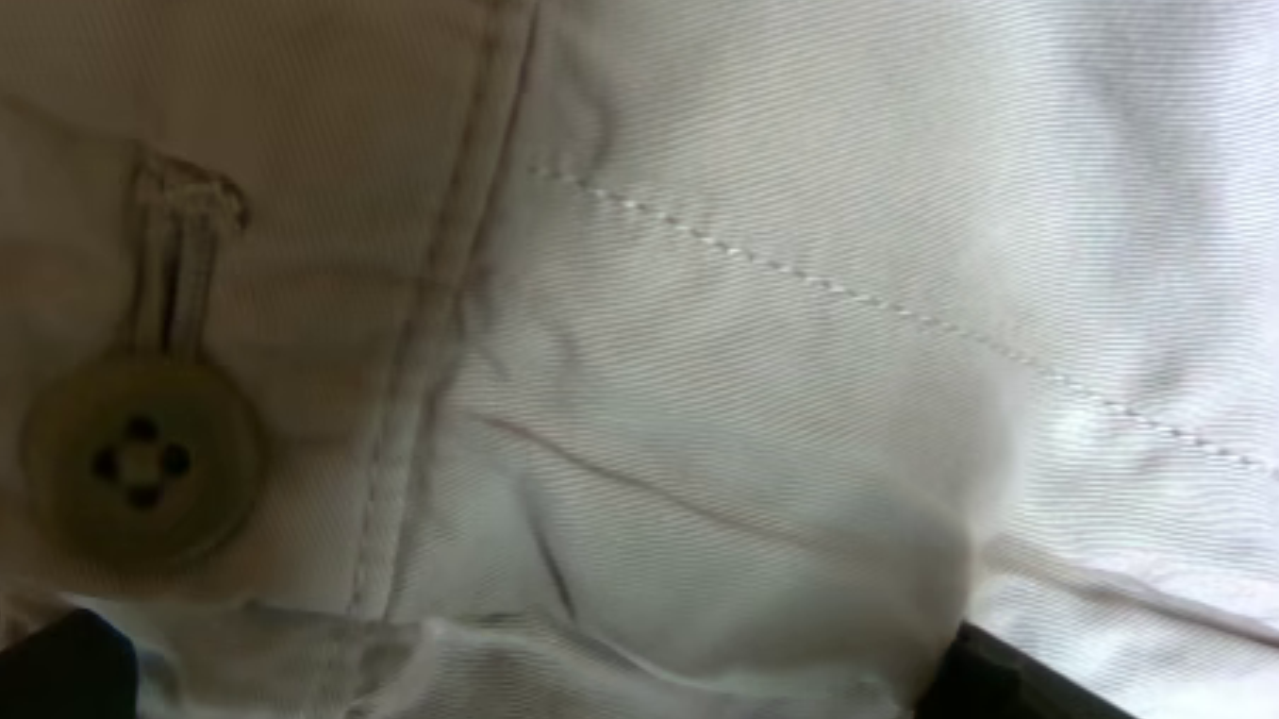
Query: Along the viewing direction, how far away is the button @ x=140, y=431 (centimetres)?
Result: 8.7 cm
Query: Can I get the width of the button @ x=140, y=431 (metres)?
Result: 0.022 m
